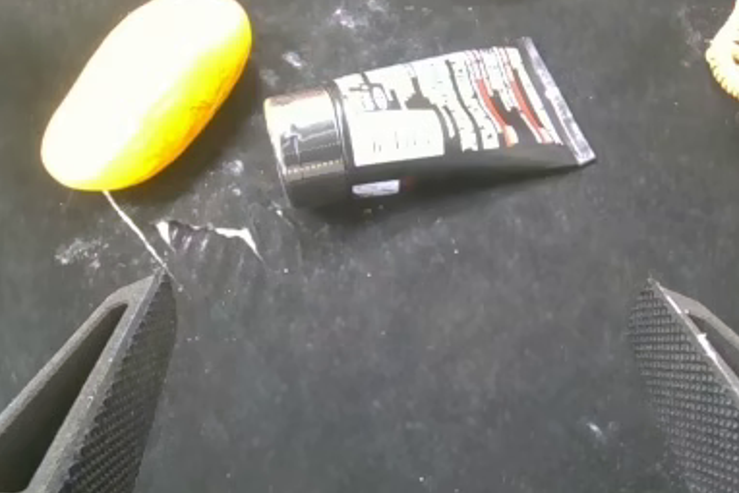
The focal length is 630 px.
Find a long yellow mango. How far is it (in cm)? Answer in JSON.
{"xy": [146, 87], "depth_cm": 28.6}
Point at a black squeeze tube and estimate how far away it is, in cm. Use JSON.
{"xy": [416, 132], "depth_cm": 25.2}
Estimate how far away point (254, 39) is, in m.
0.34
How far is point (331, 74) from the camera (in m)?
0.32
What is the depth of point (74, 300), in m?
0.30
